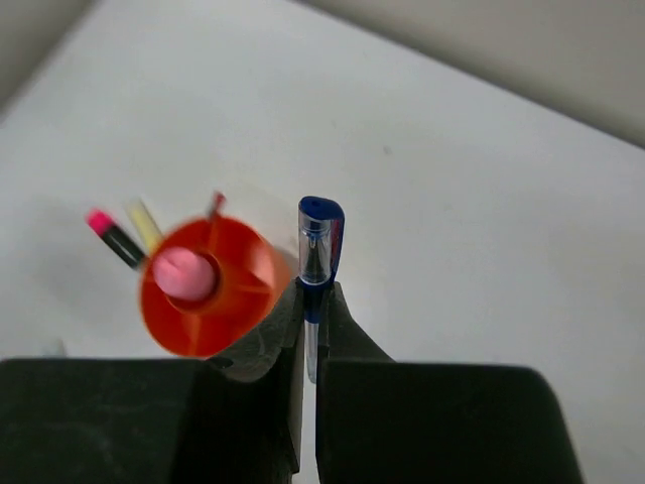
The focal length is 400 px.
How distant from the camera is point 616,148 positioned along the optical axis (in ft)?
1.516

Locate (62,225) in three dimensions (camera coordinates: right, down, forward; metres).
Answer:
(-0.385, -0.020, 0.562)

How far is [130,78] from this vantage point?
614 mm

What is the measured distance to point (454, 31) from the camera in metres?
0.493

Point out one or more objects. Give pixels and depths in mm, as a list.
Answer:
- thin blue pen (320, 242): 120 mm

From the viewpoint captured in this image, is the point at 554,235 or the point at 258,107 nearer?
the point at 554,235

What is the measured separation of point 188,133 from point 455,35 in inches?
15.11

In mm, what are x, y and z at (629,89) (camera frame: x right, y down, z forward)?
(315, -158, 413)

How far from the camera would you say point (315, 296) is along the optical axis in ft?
0.424

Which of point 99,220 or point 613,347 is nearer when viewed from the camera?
point 613,347

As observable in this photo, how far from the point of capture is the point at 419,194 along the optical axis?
0.488 meters

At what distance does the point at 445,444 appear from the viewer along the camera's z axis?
2.9 centimetres

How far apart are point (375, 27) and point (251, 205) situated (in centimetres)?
31.9

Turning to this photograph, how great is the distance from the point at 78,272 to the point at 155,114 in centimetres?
25.2

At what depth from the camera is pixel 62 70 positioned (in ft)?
2.108

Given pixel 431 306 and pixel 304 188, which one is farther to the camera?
pixel 304 188

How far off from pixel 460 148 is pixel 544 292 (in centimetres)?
19.8

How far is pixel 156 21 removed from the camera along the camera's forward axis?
63.8 cm
